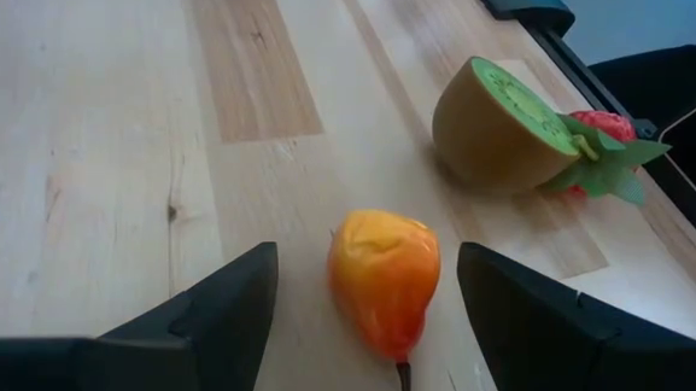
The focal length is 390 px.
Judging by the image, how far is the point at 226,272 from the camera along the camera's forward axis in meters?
0.08

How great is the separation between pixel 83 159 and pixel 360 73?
4.36 inches

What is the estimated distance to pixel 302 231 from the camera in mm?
123

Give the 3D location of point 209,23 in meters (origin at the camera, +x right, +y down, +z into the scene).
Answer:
(-0.060, -0.075, 0.167)

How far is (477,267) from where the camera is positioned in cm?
9.4

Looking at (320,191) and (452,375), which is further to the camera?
(320,191)

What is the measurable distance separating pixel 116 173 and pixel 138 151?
0.01 meters

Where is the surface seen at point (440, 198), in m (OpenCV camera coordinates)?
(0.034, 0.001, 0.142)

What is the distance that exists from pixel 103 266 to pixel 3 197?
37 mm

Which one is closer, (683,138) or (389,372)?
(389,372)

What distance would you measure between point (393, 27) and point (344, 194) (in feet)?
0.36

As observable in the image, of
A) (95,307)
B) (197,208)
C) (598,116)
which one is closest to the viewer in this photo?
(95,307)

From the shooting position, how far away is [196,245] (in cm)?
11.2

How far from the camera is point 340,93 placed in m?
0.16

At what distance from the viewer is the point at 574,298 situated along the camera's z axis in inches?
2.86

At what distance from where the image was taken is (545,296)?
73 millimetres

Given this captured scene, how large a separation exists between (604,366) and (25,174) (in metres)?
0.15

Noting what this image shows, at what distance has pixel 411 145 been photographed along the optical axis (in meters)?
0.15

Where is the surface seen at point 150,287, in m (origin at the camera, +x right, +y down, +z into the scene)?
(-0.053, 0.025, 0.103)

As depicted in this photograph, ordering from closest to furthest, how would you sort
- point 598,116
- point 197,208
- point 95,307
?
point 95,307 → point 197,208 → point 598,116

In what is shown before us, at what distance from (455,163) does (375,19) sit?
103 millimetres

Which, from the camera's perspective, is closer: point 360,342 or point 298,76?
point 360,342

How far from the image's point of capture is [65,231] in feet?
0.35
